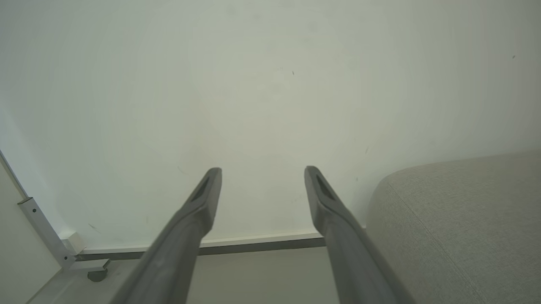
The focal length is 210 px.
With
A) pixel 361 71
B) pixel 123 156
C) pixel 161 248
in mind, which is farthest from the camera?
pixel 123 156

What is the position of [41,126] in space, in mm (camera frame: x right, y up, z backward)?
(-730, 80, -623)

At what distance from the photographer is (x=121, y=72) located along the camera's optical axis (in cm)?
55.6

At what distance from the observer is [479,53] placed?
479 millimetres

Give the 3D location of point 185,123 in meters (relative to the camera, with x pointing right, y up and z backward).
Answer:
(-0.245, 0.081, -0.597)

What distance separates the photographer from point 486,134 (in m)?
0.549

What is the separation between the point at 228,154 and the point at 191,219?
548 mm

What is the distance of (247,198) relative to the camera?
0.676 metres

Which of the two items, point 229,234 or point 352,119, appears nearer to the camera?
point 352,119

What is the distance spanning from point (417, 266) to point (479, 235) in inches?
3.85

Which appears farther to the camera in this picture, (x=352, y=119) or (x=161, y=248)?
(x=352, y=119)

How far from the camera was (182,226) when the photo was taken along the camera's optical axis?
0.260 feet

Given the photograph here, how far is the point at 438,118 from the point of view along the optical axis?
0.545 m

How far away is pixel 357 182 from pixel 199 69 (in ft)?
1.811

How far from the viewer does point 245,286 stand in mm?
637

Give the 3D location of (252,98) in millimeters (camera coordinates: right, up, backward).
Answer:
(-51, 144, -560)

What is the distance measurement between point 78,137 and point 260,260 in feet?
2.336

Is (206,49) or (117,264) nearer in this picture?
(206,49)

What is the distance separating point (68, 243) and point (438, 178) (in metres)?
1.177

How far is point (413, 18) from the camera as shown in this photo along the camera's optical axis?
46.6cm

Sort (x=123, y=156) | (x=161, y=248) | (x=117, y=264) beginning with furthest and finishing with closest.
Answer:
1. (x=117, y=264)
2. (x=123, y=156)
3. (x=161, y=248)

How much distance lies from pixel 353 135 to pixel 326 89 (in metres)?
0.150

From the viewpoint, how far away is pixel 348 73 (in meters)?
0.523
